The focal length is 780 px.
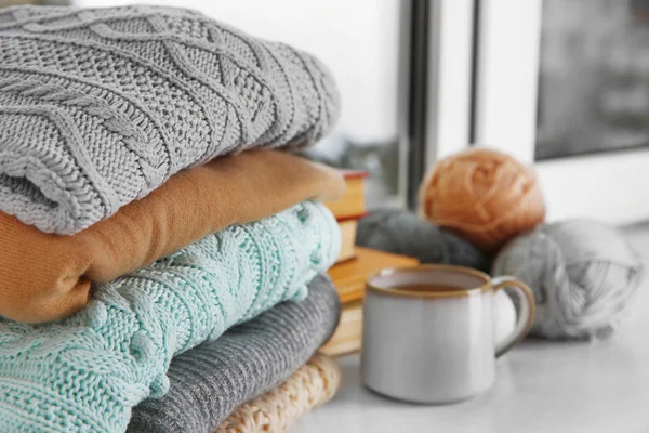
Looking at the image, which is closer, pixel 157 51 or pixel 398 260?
pixel 157 51

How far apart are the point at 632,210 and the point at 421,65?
375mm

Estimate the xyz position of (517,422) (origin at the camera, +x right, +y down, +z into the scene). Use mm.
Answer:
(113, 120, 454)

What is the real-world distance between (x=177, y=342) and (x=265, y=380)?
0.21ft

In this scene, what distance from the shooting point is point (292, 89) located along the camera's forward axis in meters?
0.41

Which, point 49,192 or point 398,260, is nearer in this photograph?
point 49,192

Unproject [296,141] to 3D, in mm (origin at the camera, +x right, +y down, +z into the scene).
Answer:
(-16, -44, 453)

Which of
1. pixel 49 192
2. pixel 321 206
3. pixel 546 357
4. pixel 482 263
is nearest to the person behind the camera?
pixel 49 192

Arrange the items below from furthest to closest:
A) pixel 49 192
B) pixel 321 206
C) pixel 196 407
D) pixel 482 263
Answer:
pixel 482 263
pixel 321 206
pixel 196 407
pixel 49 192

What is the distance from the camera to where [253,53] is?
15.5 inches

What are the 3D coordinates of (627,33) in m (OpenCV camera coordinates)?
(0.39, -0.24, 1.00)

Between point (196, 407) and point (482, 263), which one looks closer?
point (196, 407)

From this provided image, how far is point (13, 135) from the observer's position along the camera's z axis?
0.95ft

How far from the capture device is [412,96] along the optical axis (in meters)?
0.88

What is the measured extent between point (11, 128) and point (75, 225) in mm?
47

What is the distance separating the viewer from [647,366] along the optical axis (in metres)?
0.54

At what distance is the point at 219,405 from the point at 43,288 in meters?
0.11

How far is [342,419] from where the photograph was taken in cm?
46

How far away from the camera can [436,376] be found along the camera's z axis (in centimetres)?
46

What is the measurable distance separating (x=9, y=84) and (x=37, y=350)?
110mm

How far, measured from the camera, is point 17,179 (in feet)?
0.96

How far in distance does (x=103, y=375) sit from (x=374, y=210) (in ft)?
1.40

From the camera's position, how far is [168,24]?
0.38 metres
